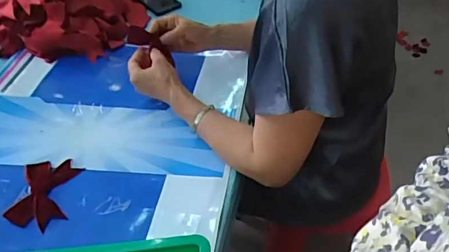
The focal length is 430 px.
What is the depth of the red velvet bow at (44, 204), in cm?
71.2
